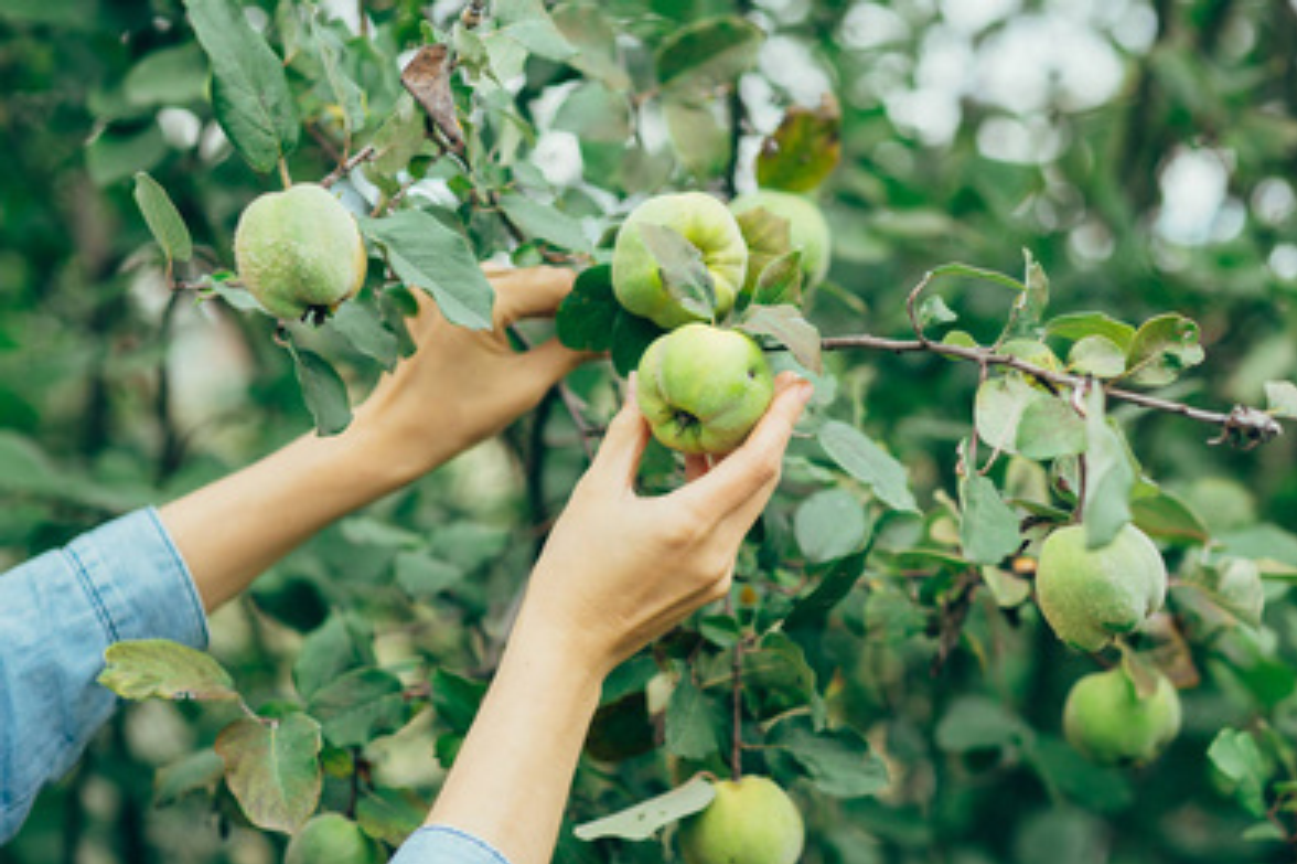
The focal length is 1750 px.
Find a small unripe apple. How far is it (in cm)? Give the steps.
Position in the image: (703, 388)
Edges: (636, 398), (772, 379)
Span in pixels = √((772 − 636)² + (398 − 379)²) = 137 px
True span ≈ 6.9 cm
Distance = focal length × true span ÷ span in pixels = 1750 × 6.9 ÷ 137 = 88.1 cm
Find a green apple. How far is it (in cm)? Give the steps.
Position in the image: (299, 253)
Edges: (259, 196), (335, 306)
Span in pixels = √((335 − 259)² + (306 − 196)²) = 134 px
True span ≈ 6.6 cm
Distance = focal length × true span ÷ span in pixels = 1750 × 6.6 ÷ 134 = 86.2 cm
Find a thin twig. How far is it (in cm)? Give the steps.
Position in the image: (1063, 379)
Edges: (825, 339), (1278, 428)
Span in pixels = √((1278 − 825)² + (428 − 339)²) = 462 px
True span ≈ 22.4 cm
Distance = focal length × true span ÷ span in pixels = 1750 × 22.4 ÷ 462 = 84.8 cm
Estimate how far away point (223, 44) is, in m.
0.926
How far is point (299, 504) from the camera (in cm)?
109.4
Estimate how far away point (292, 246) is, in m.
0.860
